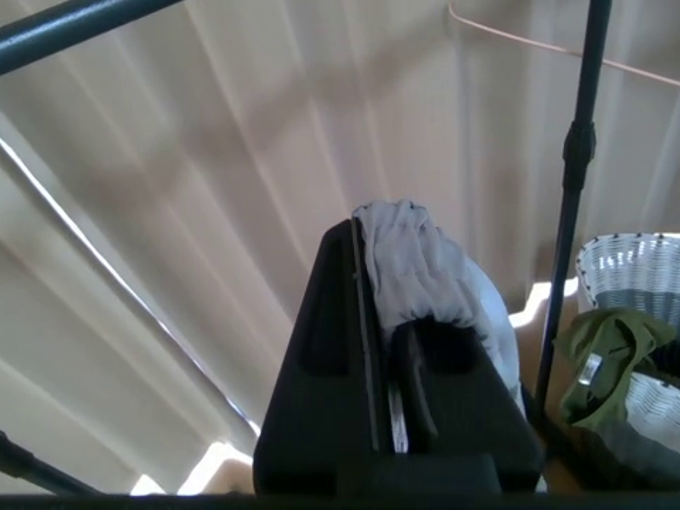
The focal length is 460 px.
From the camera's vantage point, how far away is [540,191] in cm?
98.4

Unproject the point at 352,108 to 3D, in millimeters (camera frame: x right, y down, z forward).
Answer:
(17, -225, 709)

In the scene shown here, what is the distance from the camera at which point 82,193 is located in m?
0.606

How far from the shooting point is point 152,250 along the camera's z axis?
0.719 m

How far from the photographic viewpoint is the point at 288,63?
1.979 ft

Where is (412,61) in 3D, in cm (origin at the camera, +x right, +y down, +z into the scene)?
(10.7, -28.7, 68.7)

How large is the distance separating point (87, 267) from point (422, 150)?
558mm

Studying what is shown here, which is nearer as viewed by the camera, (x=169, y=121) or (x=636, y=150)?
(x=169, y=121)

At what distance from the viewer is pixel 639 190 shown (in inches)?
44.73

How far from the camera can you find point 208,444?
1.185 meters

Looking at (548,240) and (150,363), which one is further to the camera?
(548,240)

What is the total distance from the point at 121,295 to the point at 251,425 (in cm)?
53.4

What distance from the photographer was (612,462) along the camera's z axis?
2.934 ft

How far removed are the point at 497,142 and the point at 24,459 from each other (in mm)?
828

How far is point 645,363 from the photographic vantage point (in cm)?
67.2

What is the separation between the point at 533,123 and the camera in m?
0.852

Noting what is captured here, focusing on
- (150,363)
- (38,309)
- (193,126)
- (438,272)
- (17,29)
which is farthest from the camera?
(150,363)

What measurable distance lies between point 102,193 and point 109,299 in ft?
0.596

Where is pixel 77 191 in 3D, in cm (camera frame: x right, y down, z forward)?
(-34.3, -8.3, 59.8)

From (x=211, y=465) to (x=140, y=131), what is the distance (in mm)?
922

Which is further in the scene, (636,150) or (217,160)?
(636,150)

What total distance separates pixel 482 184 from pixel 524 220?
183 mm

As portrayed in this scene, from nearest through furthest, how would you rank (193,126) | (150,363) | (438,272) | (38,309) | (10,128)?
(438,272) < (10,128) < (193,126) < (38,309) < (150,363)
